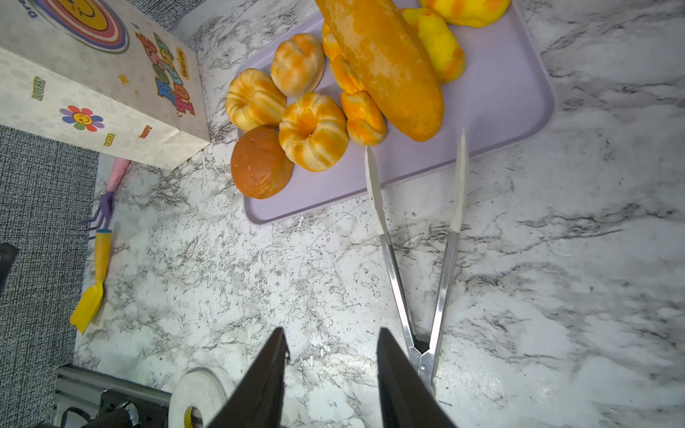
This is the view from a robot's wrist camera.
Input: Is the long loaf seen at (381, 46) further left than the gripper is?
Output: no
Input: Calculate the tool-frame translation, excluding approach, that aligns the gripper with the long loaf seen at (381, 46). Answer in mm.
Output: The gripper should go 50 millimetres to the right and 111 millimetres up.
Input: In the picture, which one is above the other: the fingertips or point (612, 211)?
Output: In the picture, point (612, 211) is above the fingertips.
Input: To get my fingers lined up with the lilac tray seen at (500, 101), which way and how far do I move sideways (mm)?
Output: Should be 175 millimetres to the right.
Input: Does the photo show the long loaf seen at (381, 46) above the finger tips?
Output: Yes.
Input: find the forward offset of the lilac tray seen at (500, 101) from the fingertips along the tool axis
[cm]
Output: About 20.0 centimetres along the axis.
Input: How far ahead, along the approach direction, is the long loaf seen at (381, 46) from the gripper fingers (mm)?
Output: Still 203 millimetres.
